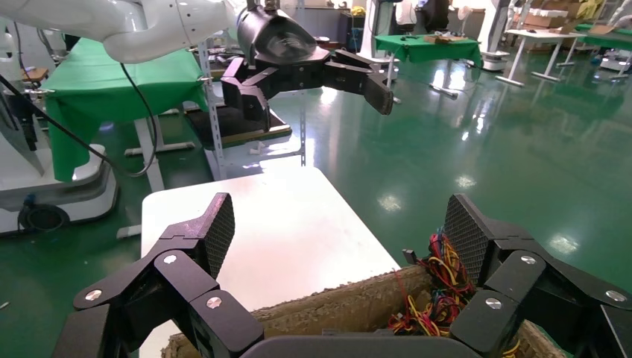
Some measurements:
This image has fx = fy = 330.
The camera is separated from point (531,57) by five hundred seventy-one centimetres.
Along the camera's viewing axis, point (404,212) is two hundred twelve centimetres out.
Straight-line distance, point (481,273) to point (531,57): seven hundred nine centimetres.
The estimated depth of point (493,152) from the camera is two hundred eighty-four centimetres.
A straight line from point (185,175) to point (404,212) would be one hundred fifty centimetres long.
